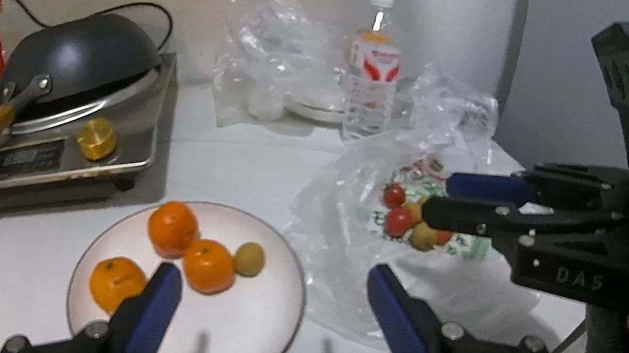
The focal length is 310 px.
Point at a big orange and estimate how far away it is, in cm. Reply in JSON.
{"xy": [172, 224], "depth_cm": 23.3}
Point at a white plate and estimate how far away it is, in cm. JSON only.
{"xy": [225, 340], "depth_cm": 19.6}
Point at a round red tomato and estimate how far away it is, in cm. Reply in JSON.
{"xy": [398, 217], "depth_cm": 28.6}
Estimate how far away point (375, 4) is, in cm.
32.4
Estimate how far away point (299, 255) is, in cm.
25.4
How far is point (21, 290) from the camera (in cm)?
20.6
